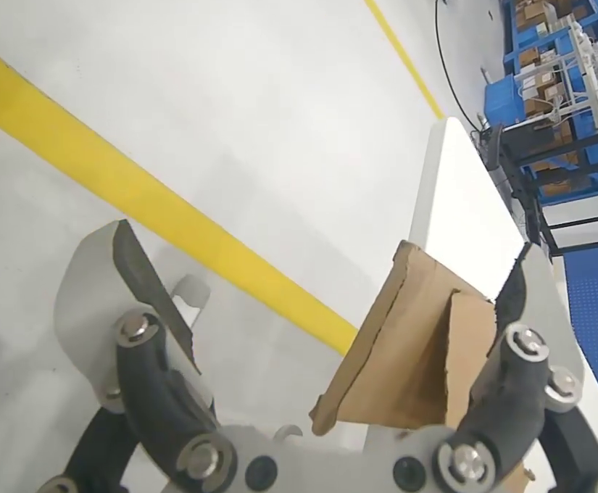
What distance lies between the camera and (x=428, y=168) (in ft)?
0.856

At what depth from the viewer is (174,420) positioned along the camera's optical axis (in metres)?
0.074

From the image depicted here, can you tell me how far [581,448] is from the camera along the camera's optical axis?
68 millimetres

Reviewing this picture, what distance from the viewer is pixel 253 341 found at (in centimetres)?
82.6

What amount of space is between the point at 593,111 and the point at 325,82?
2072mm

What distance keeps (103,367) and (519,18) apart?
5.723 meters

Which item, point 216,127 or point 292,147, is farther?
point 292,147

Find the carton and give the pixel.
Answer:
(404,348)

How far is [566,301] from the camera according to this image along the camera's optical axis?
3111 mm

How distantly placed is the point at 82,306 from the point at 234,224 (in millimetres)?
766

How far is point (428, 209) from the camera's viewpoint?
9.23 inches

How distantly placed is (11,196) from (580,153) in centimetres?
322.3

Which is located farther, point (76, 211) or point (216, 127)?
point (216, 127)

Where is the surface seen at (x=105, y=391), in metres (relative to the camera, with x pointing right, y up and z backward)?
(-0.047, -0.035, -0.089)

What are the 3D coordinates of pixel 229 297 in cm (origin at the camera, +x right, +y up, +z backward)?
(-15.4, -11.4, -80.5)

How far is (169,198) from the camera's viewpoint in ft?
2.457

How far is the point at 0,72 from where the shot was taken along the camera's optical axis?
0.577 m

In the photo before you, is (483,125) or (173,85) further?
(483,125)
